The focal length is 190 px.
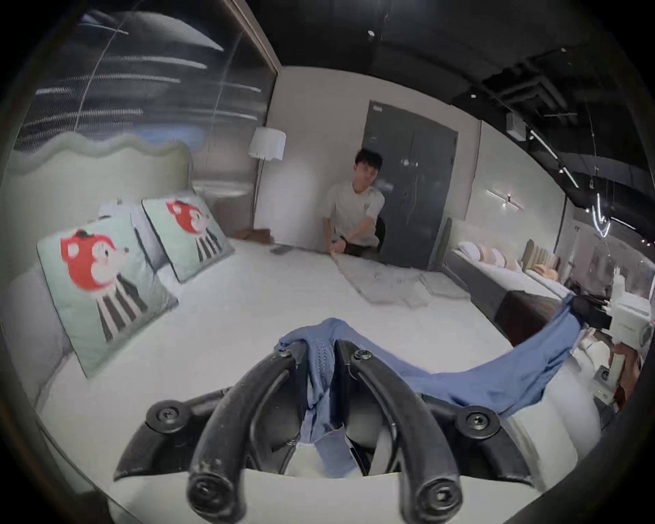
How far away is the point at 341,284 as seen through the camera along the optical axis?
89.5 centimetres

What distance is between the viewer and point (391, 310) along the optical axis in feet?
2.449

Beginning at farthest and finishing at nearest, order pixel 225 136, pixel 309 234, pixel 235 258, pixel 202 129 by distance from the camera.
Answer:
pixel 309 234, pixel 225 136, pixel 202 129, pixel 235 258

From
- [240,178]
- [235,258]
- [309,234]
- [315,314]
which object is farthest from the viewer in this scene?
[309,234]

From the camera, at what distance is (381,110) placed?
6.808ft

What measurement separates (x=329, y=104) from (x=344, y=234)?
2007mm

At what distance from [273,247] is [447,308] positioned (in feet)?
3.420

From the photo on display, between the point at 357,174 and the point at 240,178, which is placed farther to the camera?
the point at 240,178

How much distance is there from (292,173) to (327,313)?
2.245m

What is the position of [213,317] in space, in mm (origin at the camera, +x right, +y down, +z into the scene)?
(-360, 176, 524)

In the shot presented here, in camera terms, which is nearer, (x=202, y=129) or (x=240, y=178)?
(x=202, y=129)

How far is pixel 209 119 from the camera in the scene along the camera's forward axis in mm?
1126

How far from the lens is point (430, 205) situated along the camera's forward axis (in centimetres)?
255.2

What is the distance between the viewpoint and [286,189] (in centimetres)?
246.5

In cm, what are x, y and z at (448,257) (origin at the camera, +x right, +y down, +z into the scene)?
(177.0, -5.7, 250.4)

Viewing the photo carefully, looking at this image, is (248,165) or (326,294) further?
(248,165)

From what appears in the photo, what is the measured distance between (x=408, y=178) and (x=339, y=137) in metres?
1.100

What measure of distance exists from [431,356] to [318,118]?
9.182ft

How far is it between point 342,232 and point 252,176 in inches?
62.65

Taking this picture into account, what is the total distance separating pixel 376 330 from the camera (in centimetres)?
62.2

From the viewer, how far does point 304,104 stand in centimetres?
206.6

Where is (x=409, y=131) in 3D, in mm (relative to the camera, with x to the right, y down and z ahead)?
(1144, -1830, 2172)

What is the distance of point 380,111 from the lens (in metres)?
2.085
